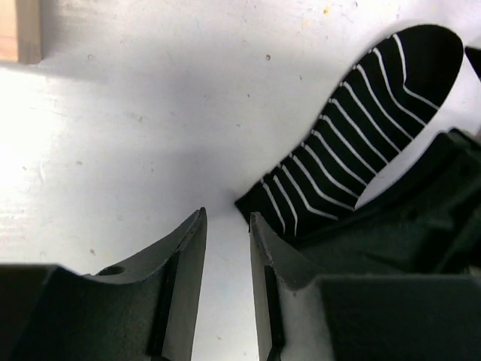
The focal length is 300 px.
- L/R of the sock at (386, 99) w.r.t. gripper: Right
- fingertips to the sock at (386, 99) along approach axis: 4 inches
